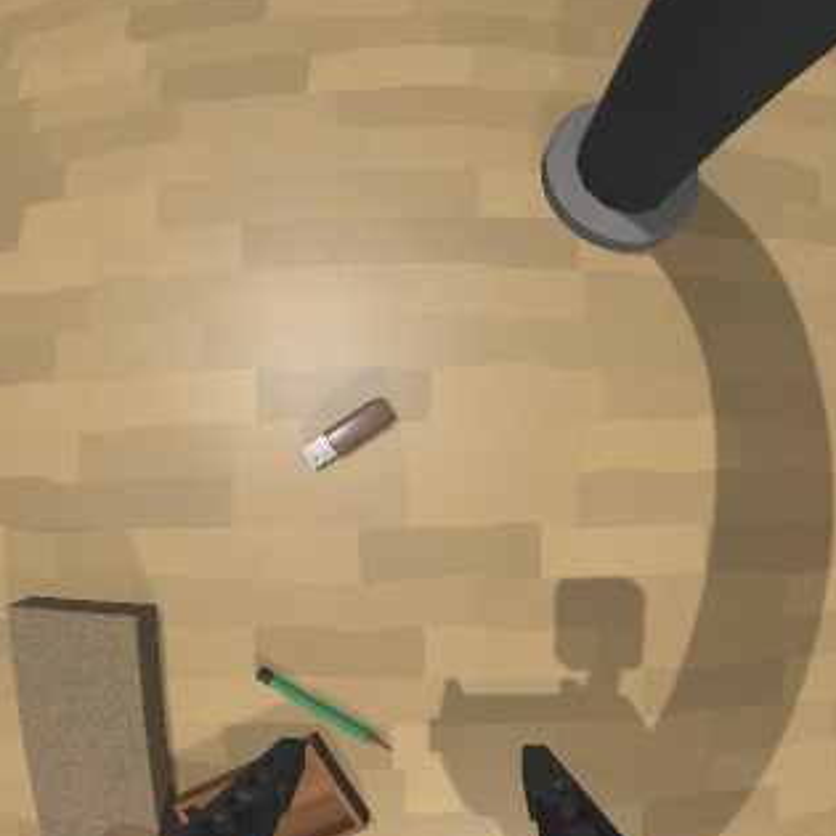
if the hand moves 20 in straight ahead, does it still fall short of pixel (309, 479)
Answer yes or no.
no
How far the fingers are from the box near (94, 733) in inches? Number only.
10.8
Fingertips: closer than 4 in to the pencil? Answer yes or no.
no
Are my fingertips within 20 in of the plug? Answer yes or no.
yes
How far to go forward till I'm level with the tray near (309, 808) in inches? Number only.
7.9
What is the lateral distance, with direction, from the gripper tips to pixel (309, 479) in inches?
left by 2.6
